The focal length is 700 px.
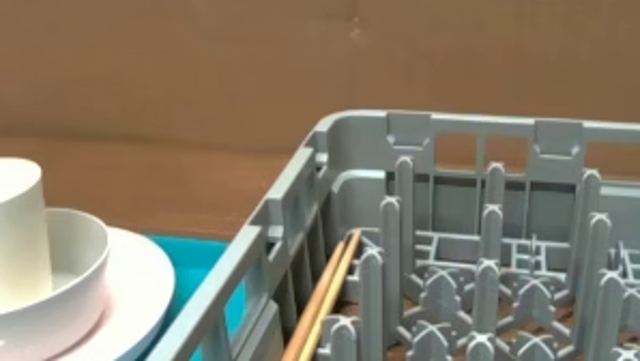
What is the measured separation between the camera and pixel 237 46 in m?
0.639

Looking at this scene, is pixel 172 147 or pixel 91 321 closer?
pixel 91 321

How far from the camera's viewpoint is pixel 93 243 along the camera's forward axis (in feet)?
1.420

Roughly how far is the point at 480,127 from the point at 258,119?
271mm

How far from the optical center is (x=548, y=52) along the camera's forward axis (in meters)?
0.558

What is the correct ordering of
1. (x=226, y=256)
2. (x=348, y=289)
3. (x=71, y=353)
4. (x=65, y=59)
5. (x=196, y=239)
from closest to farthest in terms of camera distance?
1. (x=226, y=256)
2. (x=71, y=353)
3. (x=348, y=289)
4. (x=196, y=239)
5. (x=65, y=59)

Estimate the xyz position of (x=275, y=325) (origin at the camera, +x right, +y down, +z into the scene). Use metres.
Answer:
(-0.021, 0.072, 0.347)

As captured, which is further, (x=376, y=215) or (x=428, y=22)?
(x=428, y=22)

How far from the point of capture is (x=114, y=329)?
1.315 ft

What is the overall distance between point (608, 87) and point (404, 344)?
0.300 metres

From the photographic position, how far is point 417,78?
0.599 m

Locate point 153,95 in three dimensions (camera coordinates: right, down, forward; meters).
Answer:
(-0.161, -0.083, 0.689)

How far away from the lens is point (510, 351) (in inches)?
14.71

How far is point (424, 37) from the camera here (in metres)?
0.583

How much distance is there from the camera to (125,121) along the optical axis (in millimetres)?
712

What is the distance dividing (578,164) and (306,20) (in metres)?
0.277

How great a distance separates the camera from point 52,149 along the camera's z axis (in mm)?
719

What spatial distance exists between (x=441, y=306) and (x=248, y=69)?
327mm

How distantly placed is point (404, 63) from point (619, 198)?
232 millimetres

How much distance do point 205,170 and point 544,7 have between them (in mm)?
327

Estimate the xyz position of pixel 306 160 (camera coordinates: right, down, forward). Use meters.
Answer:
(-0.007, -0.012, 0.399)

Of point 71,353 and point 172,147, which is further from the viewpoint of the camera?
point 172,147

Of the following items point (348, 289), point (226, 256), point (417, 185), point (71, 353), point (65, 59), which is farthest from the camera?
point (65, 59)
